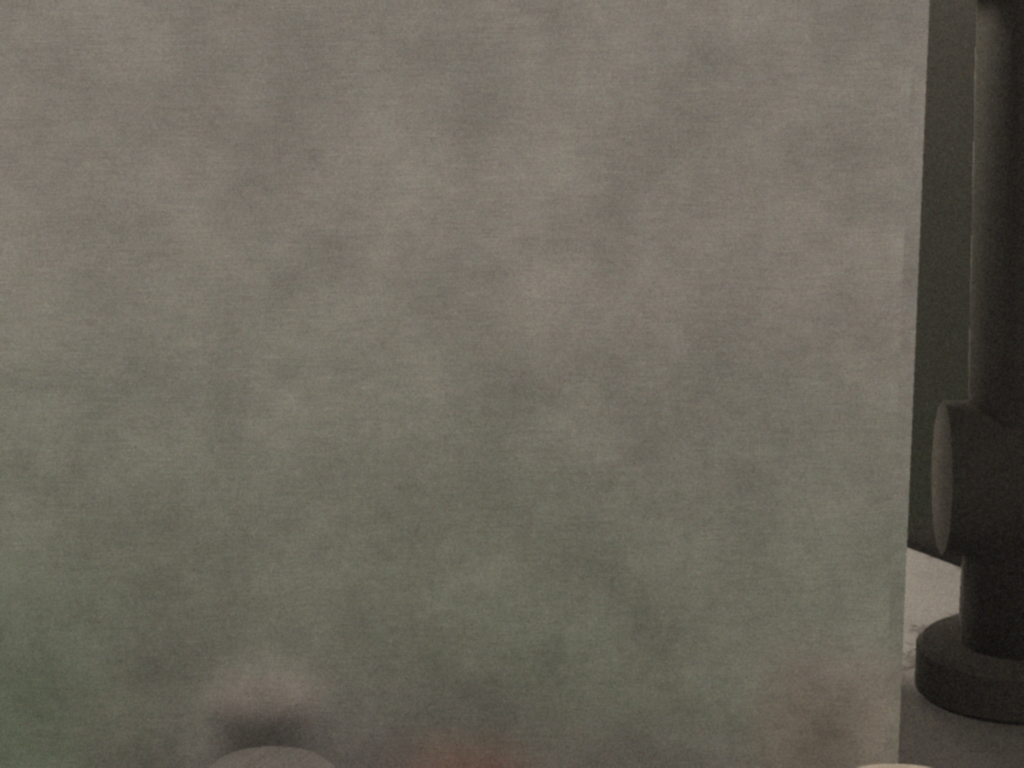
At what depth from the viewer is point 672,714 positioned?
1.49 meters

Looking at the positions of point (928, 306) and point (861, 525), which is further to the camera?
point (928, 306)

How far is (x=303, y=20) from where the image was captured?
1.38 metres

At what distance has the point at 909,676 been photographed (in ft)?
6.26

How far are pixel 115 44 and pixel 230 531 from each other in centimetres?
24.9

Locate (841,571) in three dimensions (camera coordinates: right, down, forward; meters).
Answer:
(0.169, 0.096, 1.486)

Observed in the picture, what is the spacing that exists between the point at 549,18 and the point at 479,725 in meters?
0.36

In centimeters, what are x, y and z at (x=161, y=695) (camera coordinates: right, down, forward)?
(-17.7, 15.7, 145.8)

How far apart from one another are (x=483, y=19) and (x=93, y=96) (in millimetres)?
191

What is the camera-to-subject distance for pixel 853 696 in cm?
150.4

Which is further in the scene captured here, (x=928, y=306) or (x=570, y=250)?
(x=928, y=306)

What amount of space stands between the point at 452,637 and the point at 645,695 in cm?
10.6

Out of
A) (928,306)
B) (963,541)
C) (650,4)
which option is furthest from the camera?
(928,306)

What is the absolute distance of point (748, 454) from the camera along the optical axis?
4.804 feet

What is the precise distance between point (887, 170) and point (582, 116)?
156 millimetres

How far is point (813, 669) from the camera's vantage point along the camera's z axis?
4.913ft

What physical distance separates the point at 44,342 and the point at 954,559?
942 mm

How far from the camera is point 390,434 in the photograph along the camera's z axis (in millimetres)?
1439

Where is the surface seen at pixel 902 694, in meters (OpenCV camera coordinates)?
(0.253, 0.201, 1.874)

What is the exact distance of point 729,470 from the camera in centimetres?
146.5

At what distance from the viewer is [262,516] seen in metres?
1.44

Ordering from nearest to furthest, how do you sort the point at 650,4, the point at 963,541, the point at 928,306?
the point at 650,4, the point at 963,541, the point at 928,306
